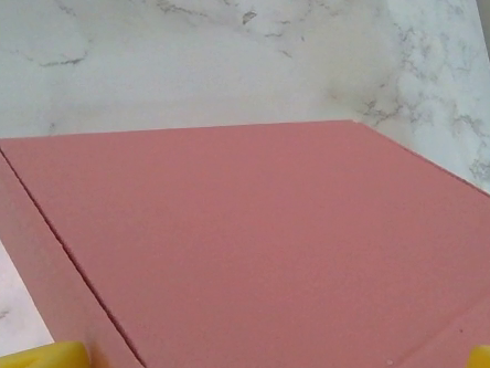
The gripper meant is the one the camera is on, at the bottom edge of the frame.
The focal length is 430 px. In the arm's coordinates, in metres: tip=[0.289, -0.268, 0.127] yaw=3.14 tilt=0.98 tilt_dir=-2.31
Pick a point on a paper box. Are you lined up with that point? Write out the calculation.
Paper box: at (278, 292)
Spot straight below the gripper: (277, 367)
Offset right in the picture ≈ 0.007 m
Offset up in the picture ≈ 0.016 m
Picture right, in the arm's axes = (cos(yaw), sin(yaw)) = (cos(3.14), sin(3.14)) = (-1.000, 0.002)
Picture up, in the arm's axes = (-sin(yaw), cos(yaw)) = (-0.002, -1.000)
Move = offset right · picture right + offset up · picture up = 0.007 · (-1.000, 0.002) + 0.016 · (-0.002, -1.000) = (-0.007, -0.016) m
Goal = tip + move = (0.289, -0.268) + (-0.007, -0.016) = (0.282, -0.284) m
Length of the move = √((-0.007)² + (-0.016)²) = 0.017 m
Lined up (within 0.02 m)? 0.017 < 0.02, so yes
